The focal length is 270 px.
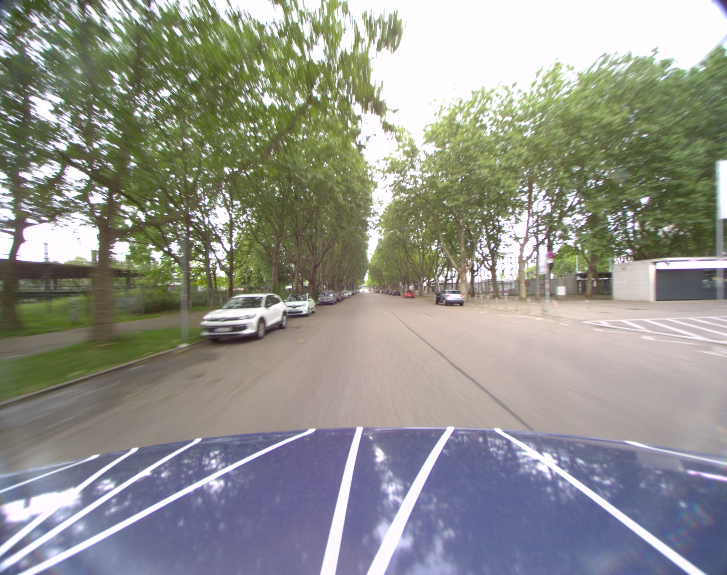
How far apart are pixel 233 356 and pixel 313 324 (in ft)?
21.0

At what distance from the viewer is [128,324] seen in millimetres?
13831

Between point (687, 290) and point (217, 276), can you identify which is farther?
point (217, 276)

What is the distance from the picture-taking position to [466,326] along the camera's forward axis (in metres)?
11.9

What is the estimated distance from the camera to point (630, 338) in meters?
9.42

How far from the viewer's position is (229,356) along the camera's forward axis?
7.48 metres

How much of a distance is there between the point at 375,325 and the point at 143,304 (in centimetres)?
1652

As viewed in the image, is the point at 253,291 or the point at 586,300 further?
the point at 253,291

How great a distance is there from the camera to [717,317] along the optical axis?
1351 centimetres

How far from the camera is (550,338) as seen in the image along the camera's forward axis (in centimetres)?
912

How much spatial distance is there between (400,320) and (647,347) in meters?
9.18

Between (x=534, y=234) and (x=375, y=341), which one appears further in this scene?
(x=534, y=234)

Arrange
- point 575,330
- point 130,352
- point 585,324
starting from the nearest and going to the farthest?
point 130,352
point 575,330
point 585,324

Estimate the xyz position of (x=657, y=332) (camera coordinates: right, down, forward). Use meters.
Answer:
(11.33, 1.72, 10.51)

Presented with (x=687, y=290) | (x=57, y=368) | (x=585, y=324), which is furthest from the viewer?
(x=687, y=290)

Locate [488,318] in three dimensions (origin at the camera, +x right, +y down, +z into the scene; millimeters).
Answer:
(7162, 1755, 15545)

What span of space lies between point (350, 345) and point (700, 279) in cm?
3243

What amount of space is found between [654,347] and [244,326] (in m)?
12.4

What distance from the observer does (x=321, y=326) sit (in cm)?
1300

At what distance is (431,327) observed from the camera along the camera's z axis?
11913 millimetres

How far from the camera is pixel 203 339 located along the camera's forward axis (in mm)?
8530

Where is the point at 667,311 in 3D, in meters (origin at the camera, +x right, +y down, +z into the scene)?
(18.40, 1.47, 16.54)

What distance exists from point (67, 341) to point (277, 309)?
293 inches
